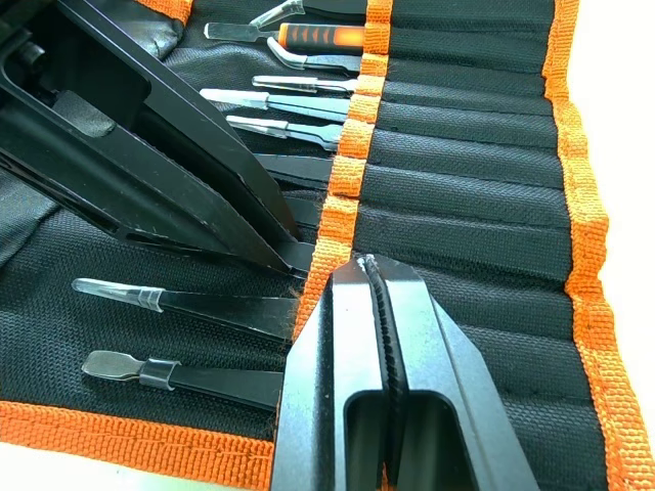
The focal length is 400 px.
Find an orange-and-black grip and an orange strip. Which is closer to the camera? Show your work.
Orange-and-black grip: pixel (305, 38), depth ≈ 15.1 cm
Orange strip: pixel (630, 465), depth ≈ 8.1 cm
Comparison: 8.1 < 15.1
Answer: orange strip
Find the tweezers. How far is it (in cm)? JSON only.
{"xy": [325, 135], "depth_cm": 12.9}
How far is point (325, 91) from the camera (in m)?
0.142
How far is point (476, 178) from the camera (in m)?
0.120
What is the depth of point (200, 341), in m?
0.105
